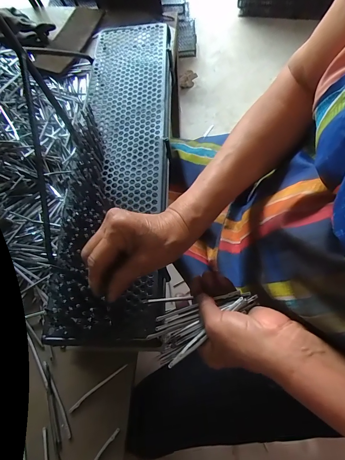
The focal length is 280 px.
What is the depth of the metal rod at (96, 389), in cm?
40.6
